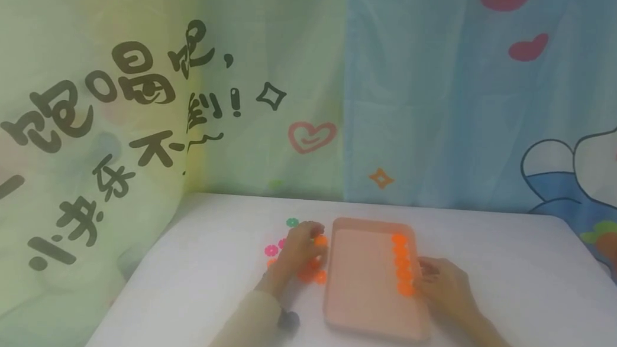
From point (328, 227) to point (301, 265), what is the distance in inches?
5.86

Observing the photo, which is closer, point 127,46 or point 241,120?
point 127,46

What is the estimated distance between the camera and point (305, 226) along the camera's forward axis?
624mm

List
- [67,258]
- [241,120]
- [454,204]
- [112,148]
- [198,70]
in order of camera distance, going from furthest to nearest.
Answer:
[454,204] > [241,120] > [198,70] > [112,148] > [67,258]

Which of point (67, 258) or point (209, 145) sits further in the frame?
point (209, 145)

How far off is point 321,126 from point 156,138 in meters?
0.372

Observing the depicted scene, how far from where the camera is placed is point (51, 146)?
1.370 ft

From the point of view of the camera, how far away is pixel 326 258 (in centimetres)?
65.8

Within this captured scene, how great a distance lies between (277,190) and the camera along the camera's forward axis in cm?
88.8

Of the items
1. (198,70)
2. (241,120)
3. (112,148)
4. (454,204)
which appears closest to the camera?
(112,148)

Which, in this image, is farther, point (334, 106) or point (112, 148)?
point (334, 106)

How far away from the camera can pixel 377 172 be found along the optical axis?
74.5 centimetres

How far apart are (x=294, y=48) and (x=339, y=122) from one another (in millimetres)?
214

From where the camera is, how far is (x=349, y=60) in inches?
22.53

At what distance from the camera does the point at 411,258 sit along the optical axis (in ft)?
2.210

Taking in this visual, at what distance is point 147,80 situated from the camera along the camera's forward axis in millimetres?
520

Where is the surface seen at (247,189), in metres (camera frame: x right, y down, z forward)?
(-0.188, 0.056, 0.886)

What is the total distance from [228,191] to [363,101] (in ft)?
1.672

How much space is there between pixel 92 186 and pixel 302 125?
1.495ft

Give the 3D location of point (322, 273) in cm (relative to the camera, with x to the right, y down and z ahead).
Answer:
(2.9, 23.7, 63.7)

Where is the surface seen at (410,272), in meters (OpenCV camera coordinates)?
(0.213, 0.234, 0.653)

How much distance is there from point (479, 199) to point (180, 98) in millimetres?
773

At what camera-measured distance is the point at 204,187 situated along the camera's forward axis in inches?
34.98
